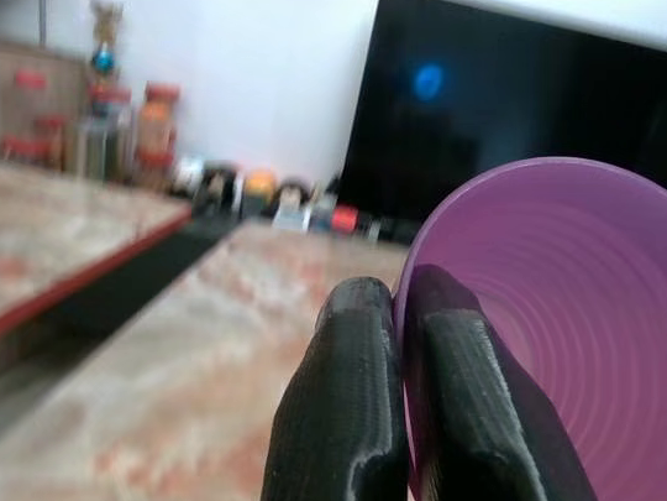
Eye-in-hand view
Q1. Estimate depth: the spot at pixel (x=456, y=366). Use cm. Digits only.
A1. 6.3

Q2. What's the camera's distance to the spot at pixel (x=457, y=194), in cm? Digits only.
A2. 9.6

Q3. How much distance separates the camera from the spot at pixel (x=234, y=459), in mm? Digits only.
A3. 326

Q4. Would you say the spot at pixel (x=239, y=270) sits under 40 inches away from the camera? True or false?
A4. True.

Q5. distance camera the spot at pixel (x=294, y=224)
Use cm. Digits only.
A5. 125.8

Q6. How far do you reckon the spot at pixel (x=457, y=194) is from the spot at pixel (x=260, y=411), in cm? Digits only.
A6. 32.0

